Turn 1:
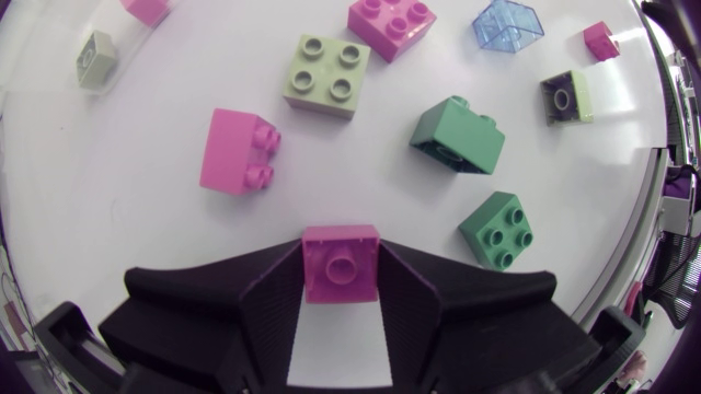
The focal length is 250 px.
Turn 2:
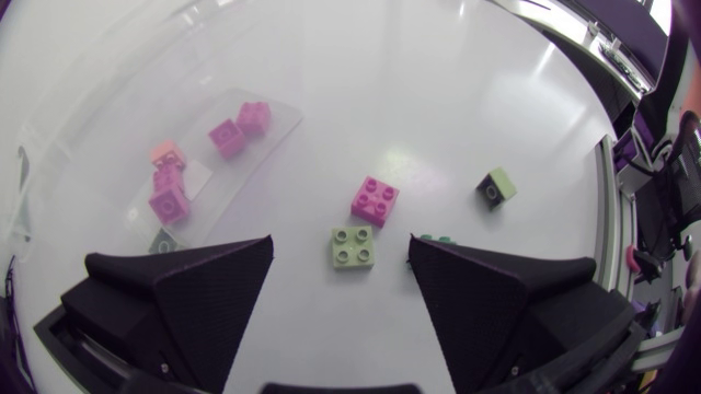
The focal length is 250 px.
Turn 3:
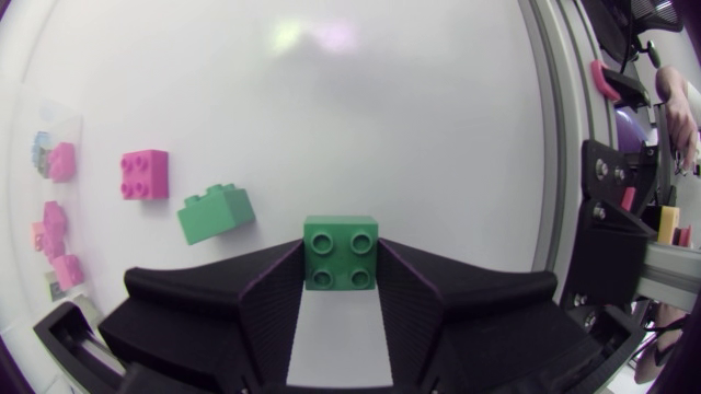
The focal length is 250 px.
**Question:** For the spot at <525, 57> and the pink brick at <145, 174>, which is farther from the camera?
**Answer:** Of the spot at <525, 57> and the pink brick at <145, 174>, the camera is farther from the spot at <525, 57>.

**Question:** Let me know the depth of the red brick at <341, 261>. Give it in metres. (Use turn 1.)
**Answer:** From the lens, the red brick at <341, 261> is about 0.097 m away.

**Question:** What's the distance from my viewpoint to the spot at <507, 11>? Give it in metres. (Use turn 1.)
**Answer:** The spot at <507, 11> appears at a camera distance of 0.087 m.

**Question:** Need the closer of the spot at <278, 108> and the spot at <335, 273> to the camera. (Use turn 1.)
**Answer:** Checking the spot at <278, 108> against the spot at <335, 273>, the one with less depth is the spot at <335, 273>.

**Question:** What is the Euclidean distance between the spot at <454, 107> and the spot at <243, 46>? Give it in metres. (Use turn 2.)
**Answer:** The distance of the spot at <454, 107> from the spot at <243, 46> is about 0.257 m.

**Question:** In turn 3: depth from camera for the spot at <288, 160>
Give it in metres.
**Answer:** The spot at <288, 160> is at a depth of 0.141 m.

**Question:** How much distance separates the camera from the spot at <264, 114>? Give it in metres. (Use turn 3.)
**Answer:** The depth of the spot at <264, 114> is 0.141 m.

